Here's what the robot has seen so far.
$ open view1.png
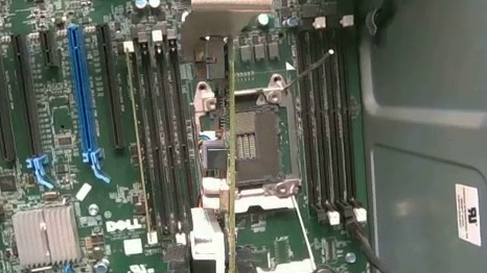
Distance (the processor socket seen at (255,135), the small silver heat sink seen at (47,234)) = 171 millimeters.
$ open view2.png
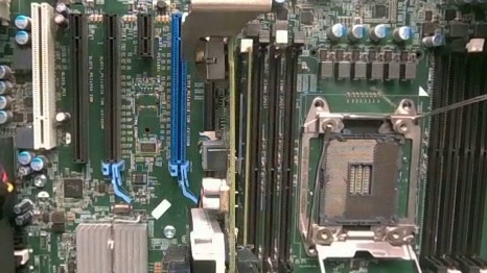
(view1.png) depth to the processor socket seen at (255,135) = 310 millimeters.
